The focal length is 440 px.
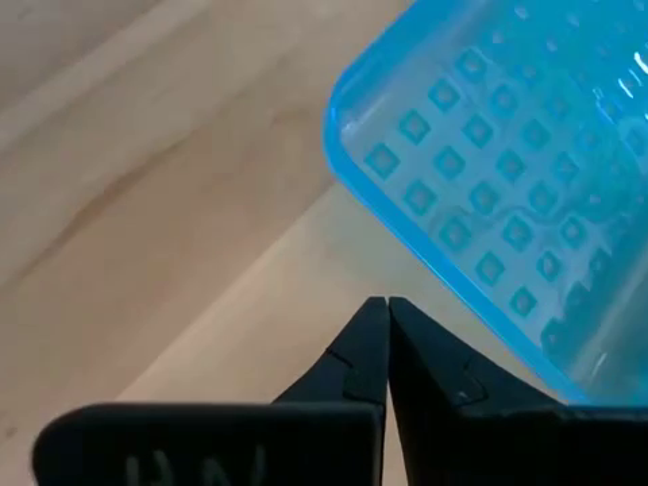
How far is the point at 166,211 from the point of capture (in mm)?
149

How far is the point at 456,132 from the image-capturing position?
15.3 centimetres

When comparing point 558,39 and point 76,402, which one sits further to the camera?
point 558,39

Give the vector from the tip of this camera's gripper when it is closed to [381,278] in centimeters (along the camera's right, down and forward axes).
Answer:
(0.5, -0.8, 4.2)

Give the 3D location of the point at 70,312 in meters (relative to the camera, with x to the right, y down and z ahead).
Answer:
(-0.078, 0.021, 0.137)

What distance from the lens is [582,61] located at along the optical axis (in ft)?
0.558

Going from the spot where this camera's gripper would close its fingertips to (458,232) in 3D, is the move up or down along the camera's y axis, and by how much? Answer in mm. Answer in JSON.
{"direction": "up", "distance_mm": 23}

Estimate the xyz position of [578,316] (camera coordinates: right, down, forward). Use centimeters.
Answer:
(9.0, 2.6, 14.9)

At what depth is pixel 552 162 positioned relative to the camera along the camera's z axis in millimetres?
159

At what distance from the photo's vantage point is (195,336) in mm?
139

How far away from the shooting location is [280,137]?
16.0cm

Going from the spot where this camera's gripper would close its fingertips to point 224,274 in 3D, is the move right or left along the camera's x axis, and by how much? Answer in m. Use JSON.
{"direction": "left", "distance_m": 0.048}

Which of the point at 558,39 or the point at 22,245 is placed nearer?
the point at 22,245

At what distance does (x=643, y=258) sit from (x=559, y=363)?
0.055 metres

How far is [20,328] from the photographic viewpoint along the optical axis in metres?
0.135

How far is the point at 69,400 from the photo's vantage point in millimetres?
131

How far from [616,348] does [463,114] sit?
9.9cm

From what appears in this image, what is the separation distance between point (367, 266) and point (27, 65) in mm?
138

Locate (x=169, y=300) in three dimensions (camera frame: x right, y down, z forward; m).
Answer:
(-0.049, 0.018, 0.141)

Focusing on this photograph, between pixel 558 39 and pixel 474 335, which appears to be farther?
pixel 558 39

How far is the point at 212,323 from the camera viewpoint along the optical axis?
0.141m

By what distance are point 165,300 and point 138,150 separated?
53 millimetres

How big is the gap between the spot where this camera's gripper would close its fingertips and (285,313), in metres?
0.045

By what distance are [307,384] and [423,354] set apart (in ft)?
0.069

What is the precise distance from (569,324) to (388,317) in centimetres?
9.2
